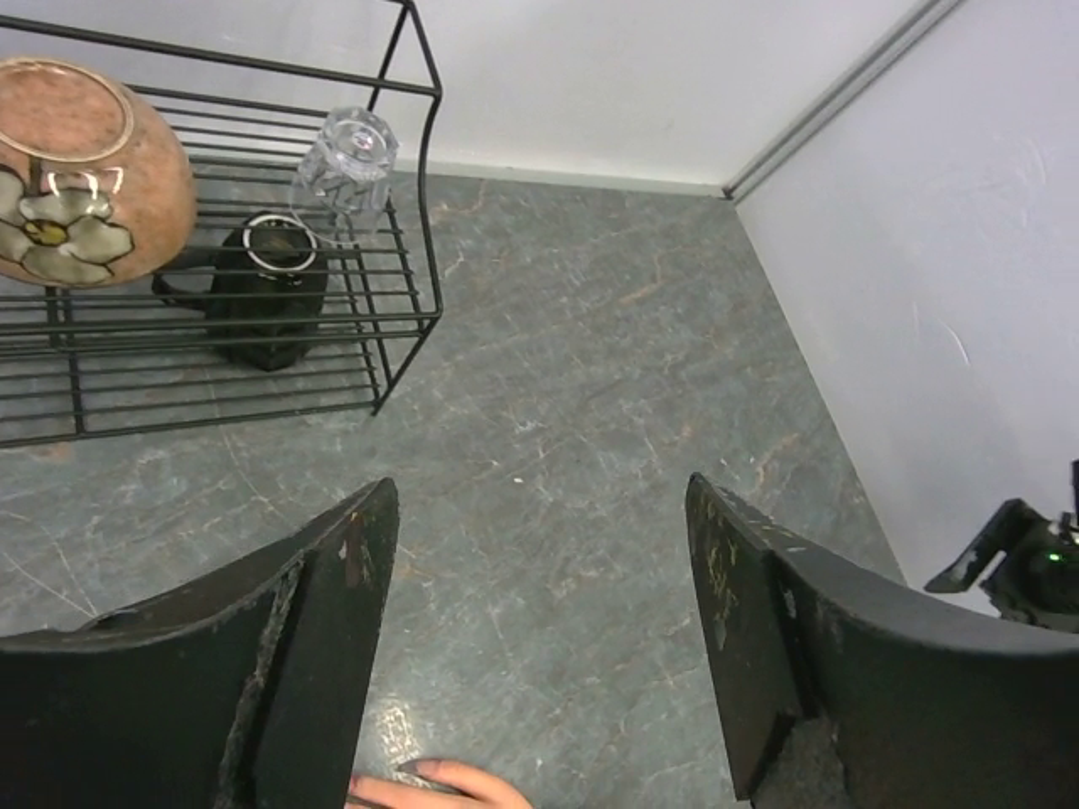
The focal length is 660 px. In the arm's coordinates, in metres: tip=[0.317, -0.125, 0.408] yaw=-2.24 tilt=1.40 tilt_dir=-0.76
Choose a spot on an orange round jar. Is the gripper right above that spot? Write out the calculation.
Orange round jar: pixel (95, 172)
Spot straight below the gripper: (285, 675)
Gap right in the picture ≈ -0.158 m
Gap up in the picture ≈ 0.208 m
Picture right, in the arm's axes = (cos(yaw), sin(yaw)) = (cos(-2.24), sin(-2.24)) = (-0.620, -0.784)
Picture up, in the arm's axes = (-sin(yaw), cos(yaw)) = (0.784, -0.620)
Move = gap right × picture right + gap up × picture up = -0.158 × (-0.620, -0.784) + 0.208 × (0.784, -0.620) = (0.261, -0.005) m
Goal = tip + move = (0.317, -0.125) + (0.261, -0.005) = (0.578, -0.130) m
Distance to move = √(0.261² + (-0.005)²) = 0.261 m
Lined up (within 0.02 m)? 0.261 ≥ 0.02, so no
